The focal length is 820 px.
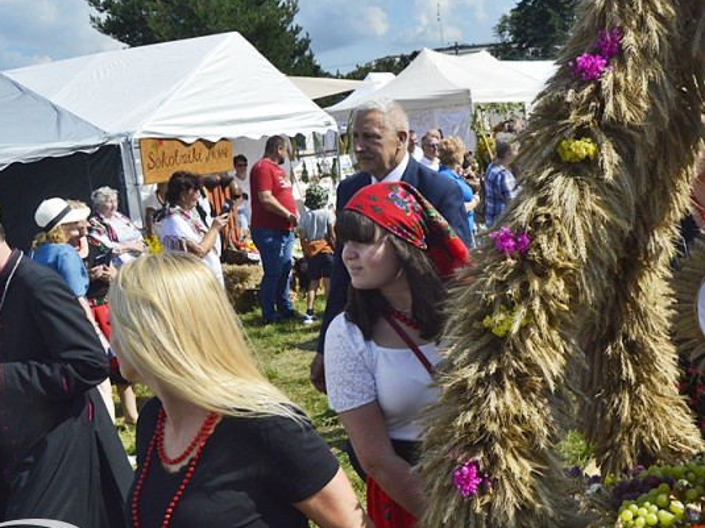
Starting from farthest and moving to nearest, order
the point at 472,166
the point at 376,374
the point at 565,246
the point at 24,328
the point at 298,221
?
the point at 472,166 > the point at 298,221 > the point at 24,328 > the point at 376,374 > the point at 565,246

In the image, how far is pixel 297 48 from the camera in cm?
3897

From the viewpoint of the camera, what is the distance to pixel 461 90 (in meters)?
15.1

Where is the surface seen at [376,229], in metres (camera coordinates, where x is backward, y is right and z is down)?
(-2.47, 0.07, -0.10)

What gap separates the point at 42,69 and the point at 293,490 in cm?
1316

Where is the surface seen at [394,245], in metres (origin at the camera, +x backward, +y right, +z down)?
(-2.49, 0.13, -0.06)

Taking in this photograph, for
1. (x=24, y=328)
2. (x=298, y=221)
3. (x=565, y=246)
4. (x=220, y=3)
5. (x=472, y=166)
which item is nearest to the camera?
(x=565, y=246)

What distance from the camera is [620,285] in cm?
252

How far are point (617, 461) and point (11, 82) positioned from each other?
11.2m

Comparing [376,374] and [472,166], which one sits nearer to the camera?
[376,374]

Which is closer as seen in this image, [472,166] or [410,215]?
[410,215]

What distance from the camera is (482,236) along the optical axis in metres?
2.12

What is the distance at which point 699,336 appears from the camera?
7.64 ft

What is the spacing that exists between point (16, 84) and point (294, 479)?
436 inches

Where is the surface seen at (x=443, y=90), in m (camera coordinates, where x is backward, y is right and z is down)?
(-15.35, 1.72, -3.29)

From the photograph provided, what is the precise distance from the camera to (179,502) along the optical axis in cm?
201

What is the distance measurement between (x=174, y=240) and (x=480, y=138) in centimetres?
712

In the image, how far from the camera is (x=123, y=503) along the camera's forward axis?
3.59 m

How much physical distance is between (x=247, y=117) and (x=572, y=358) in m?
9.84

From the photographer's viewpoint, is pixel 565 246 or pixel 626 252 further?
pixel 626 252

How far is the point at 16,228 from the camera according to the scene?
35.3ft

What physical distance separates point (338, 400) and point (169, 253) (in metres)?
0.68

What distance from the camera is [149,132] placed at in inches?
405
